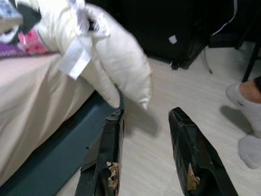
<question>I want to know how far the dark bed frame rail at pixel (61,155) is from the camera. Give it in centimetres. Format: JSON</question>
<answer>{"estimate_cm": 50.0}</answer>
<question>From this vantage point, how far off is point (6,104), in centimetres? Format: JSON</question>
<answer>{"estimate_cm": 32.2}</answer>
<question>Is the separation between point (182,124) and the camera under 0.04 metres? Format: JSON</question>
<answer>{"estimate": false}</answer>
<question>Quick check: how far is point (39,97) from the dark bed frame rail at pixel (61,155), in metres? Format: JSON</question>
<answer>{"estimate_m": 0.222}</answer>
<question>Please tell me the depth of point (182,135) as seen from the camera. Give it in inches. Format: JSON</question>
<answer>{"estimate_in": 3.0}</answer>
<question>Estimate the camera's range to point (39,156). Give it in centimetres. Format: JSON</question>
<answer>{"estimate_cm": 43.7}</answer>
